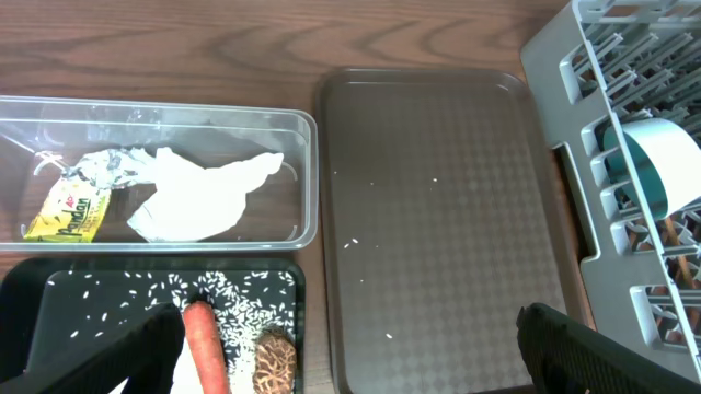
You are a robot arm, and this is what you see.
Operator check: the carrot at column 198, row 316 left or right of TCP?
Left.
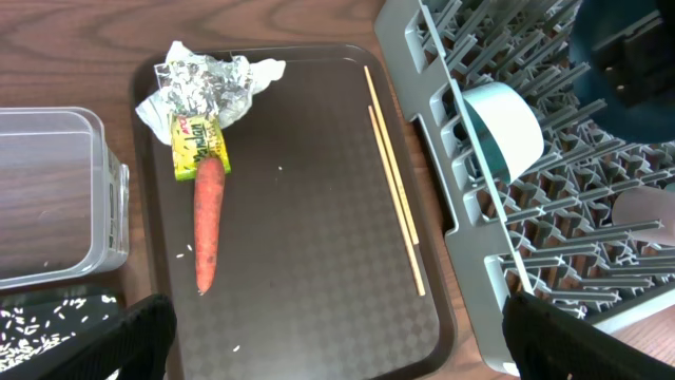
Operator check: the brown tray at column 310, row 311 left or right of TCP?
Left.
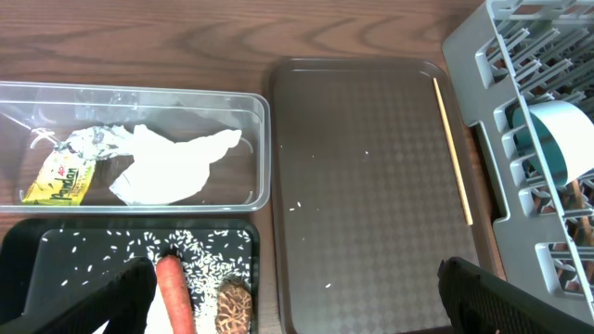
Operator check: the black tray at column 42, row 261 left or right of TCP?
Left.
